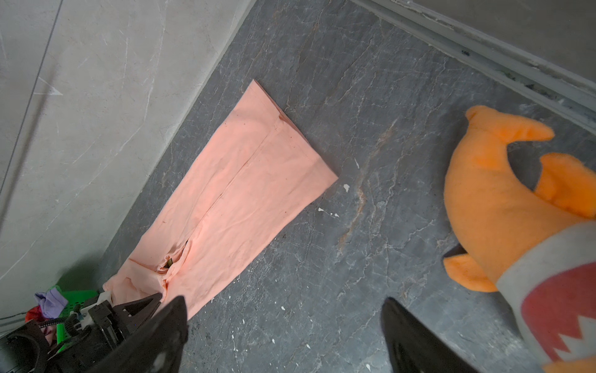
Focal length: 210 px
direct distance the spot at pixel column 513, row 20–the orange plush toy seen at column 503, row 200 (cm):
18.3
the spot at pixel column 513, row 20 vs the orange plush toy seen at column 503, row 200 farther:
spot at pixel column 513, row 20
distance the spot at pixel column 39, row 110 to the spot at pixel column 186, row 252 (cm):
34.9
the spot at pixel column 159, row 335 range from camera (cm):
6.9
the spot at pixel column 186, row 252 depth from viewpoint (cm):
42.9
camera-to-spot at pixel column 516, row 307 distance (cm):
15.9
